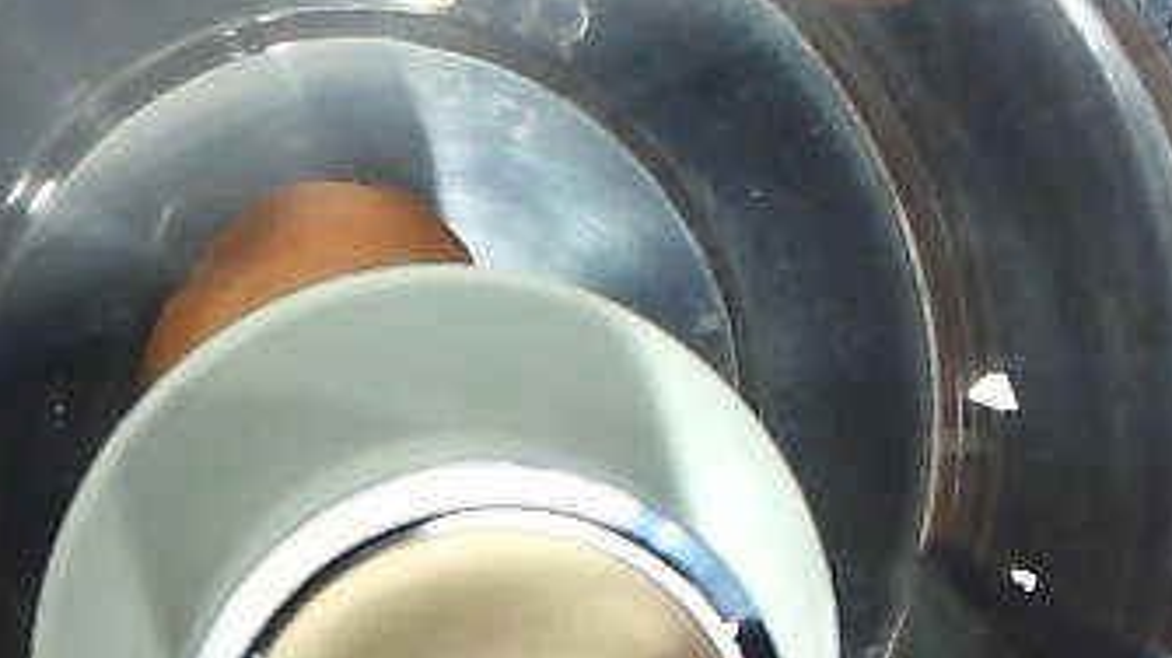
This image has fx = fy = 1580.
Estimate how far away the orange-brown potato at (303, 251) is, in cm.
24.3
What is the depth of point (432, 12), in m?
0.263
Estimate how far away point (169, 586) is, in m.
0.124
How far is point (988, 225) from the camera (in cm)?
23.8
